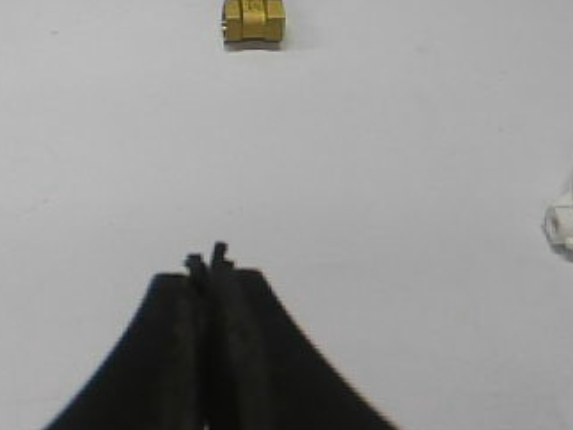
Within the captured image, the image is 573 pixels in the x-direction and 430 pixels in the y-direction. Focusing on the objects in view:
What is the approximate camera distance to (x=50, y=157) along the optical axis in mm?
428

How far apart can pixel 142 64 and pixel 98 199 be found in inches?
3.90

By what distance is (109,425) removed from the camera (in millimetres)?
82

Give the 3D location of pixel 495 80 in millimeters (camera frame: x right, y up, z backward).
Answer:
(117, 75, -497)

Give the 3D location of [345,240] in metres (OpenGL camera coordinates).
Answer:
(0.027, -0.012, -0.416)

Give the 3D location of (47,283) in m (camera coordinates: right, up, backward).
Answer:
(-0.106, -0.031, -0.383)

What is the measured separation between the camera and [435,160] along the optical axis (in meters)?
0.454

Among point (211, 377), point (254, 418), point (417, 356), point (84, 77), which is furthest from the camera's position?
point (84, 77)

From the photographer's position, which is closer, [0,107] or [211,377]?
[211,377]

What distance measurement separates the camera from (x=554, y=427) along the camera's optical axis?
1.210ft

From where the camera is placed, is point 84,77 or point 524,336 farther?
point 84,77

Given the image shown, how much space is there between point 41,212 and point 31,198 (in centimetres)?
1.0

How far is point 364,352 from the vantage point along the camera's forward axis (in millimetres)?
380

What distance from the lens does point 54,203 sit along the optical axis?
411 millimetres

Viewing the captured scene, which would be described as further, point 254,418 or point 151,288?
point 151,288

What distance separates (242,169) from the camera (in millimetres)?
437

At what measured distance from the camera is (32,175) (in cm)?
42.0

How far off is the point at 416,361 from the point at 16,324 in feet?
0.555

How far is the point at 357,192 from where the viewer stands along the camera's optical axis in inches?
17.14

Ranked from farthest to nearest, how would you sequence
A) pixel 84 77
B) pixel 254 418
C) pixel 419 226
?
pixel 84 77 > pixel 419 226 > pixel 254 418

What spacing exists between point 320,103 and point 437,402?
17.4cm

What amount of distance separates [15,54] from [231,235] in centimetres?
17.2

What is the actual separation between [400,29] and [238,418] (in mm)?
455
